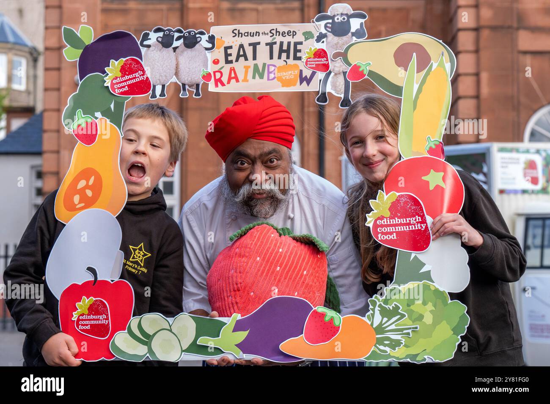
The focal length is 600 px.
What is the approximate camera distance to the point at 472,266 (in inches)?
105

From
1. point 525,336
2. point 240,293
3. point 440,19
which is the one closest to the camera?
point 240,293

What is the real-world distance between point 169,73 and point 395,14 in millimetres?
1946

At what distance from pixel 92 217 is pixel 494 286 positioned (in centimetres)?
186

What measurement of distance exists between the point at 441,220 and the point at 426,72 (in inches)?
26.8

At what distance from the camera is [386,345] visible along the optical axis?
8.55 ft

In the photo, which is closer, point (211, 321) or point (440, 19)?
point (211, 321)

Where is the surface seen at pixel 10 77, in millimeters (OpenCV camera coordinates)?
(-10241, -4805, 23047)

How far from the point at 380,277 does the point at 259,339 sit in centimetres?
60

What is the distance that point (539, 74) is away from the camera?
4.54 metres

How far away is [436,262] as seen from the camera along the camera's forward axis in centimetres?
262

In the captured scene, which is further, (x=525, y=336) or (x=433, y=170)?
(x=525, y=336)

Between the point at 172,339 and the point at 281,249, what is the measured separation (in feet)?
2.08

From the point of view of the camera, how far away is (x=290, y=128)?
2770 mm

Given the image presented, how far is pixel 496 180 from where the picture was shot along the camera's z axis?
5.82m

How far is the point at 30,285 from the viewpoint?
106 inches

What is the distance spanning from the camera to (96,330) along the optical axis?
8.80 ft

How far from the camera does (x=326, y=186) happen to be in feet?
9.55

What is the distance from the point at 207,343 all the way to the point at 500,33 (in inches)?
133

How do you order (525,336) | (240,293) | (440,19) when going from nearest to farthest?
(240,293), (440,19), (525,336)

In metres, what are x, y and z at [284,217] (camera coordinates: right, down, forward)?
(0.05, 0.08, 2.83)

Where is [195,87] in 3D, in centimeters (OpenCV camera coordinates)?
(-37, -54, 280)
